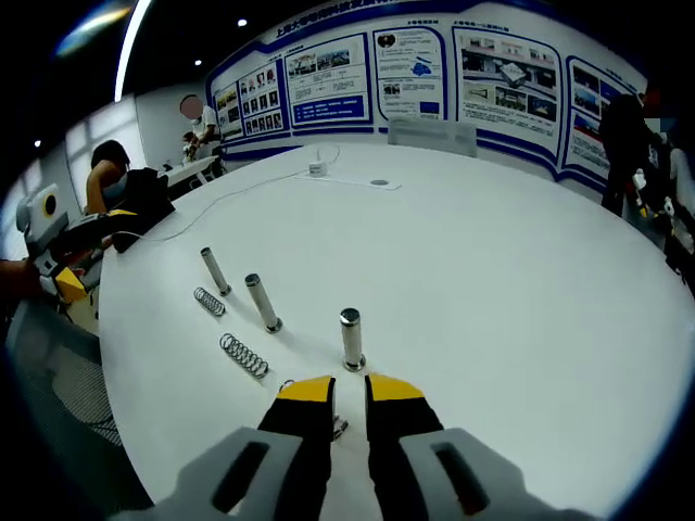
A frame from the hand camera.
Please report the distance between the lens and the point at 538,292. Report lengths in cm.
19.5 centimeters
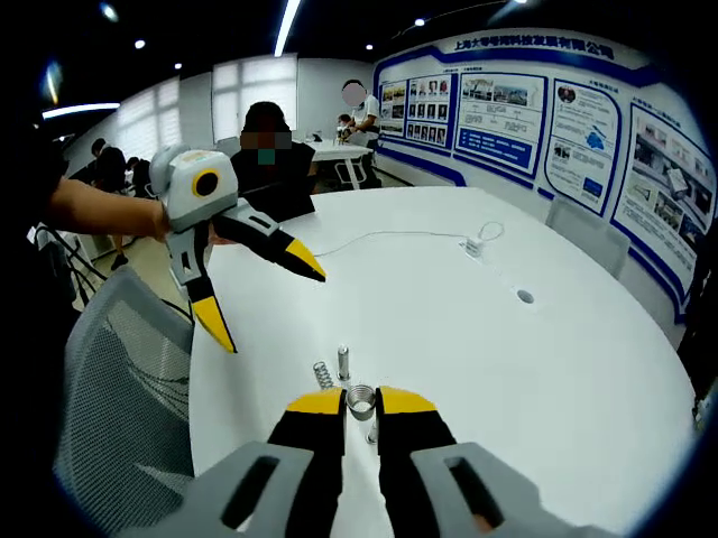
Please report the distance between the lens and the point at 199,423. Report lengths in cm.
19.2 centimeters
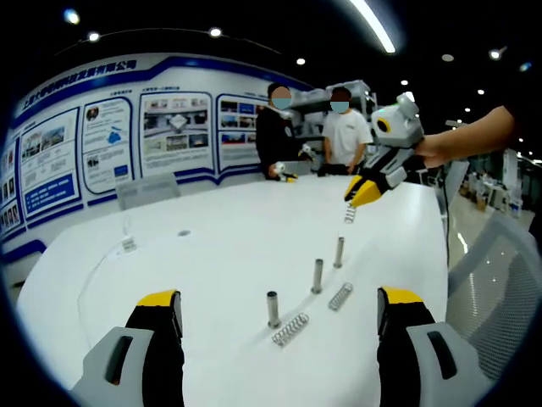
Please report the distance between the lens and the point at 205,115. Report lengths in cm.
193.5 centimeters
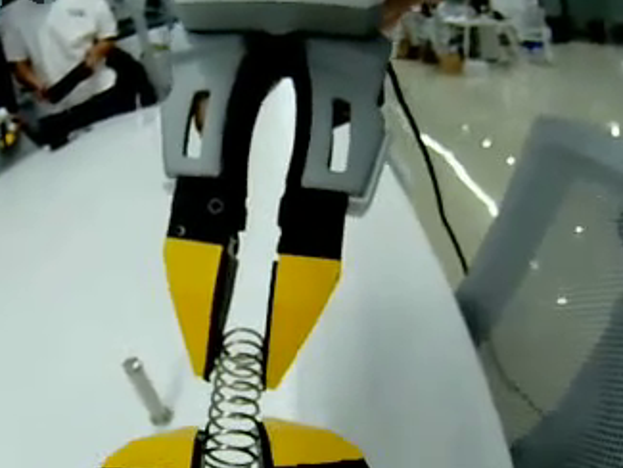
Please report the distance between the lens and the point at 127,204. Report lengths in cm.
60.5 centimeters
